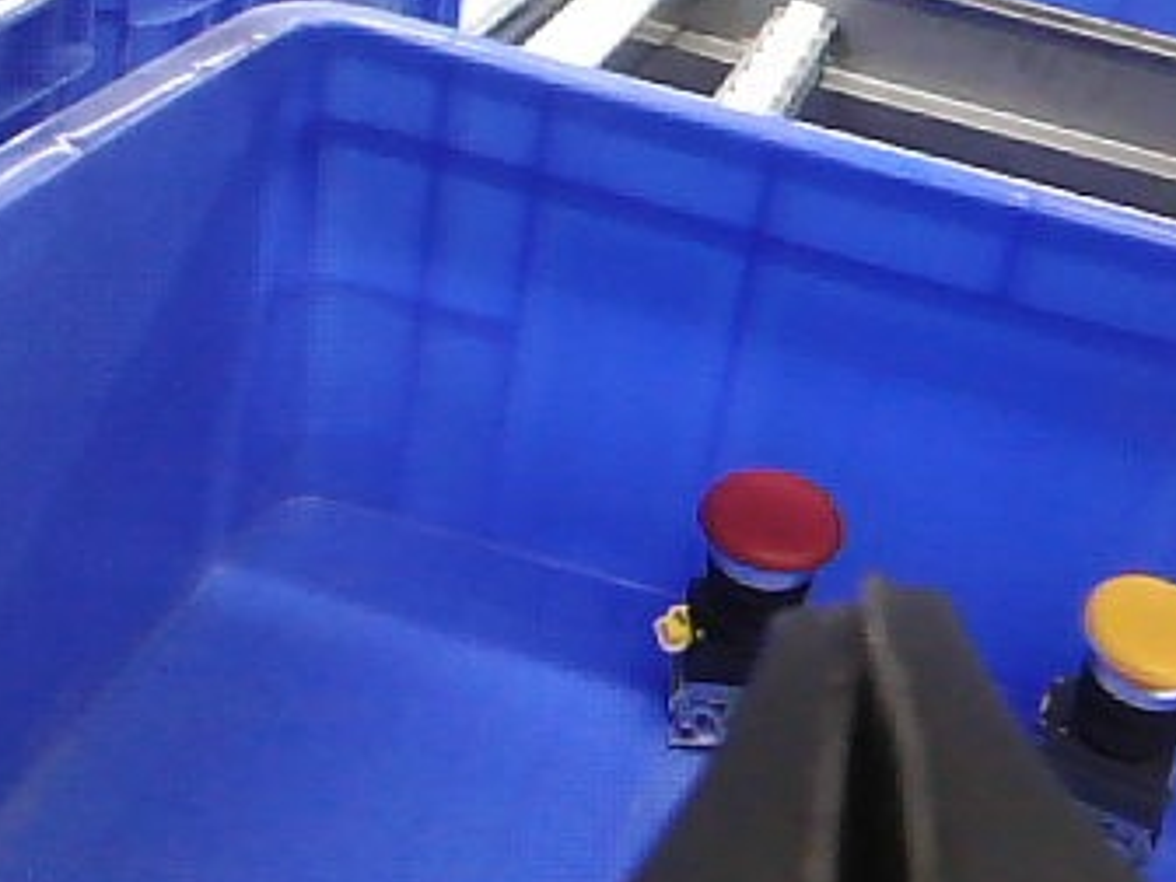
**Question:** For someone standing behind the camera and facing the same way, is the yellow-orange button @ <1146, 628> to their right or left of the dark red domed button @ <764, 516>?
**Answer:** Right.

**Question:** If this image were rotated 180 degrees, on which side of the yellow-orange button @ <1146, 628> would the dark red domed button @ <764, 516> be, right or left?
**Answer:** Right.

